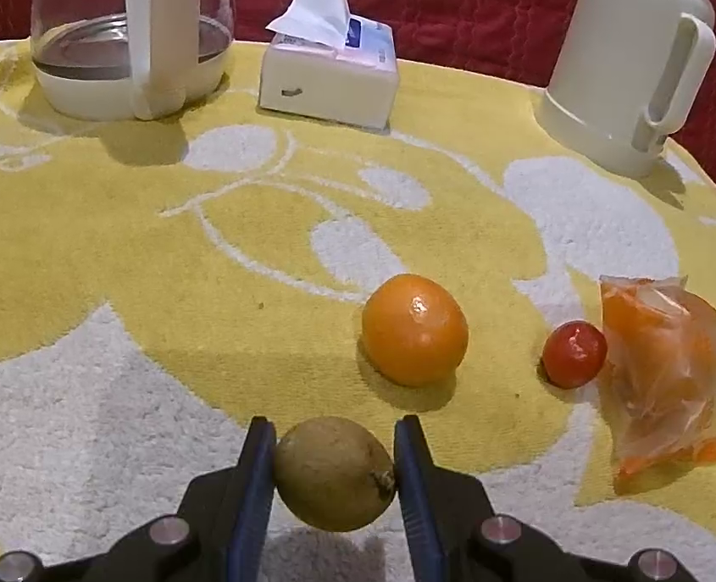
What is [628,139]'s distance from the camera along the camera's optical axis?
38.6 centimetres

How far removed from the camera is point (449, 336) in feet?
0.593

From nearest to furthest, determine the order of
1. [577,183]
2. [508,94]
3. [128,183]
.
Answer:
[128,183], [577,183], [508,94]

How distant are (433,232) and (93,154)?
7.66 inches

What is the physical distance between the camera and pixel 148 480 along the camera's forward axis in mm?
144

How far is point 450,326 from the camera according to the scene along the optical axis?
182 millimetres

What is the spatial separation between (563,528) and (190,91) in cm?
32.7

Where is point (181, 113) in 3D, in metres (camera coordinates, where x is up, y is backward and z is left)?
(0.119, -0.320, 0.117)

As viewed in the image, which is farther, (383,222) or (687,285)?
(687,285)

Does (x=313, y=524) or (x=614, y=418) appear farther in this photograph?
(x=614, y=418)

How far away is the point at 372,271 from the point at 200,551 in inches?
6.79

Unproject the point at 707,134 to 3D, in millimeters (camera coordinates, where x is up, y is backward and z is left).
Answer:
(344, -919, -770)

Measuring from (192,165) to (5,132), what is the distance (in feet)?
0.449

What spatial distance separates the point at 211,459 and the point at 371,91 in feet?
0.876

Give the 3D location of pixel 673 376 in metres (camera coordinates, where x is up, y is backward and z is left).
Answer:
(-0.031, -0.168, -0.119)

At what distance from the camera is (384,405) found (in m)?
0.185

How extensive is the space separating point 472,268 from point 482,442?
0.099 m

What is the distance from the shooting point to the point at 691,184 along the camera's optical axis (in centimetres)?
43.2

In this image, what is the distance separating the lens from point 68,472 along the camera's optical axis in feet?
0.451

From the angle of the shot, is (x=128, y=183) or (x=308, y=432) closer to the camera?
(x=308, y=432)

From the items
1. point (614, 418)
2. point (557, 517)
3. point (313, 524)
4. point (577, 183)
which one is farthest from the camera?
point (577, 183)

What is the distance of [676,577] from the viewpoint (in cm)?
6.2

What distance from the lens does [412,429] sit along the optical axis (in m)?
0.116
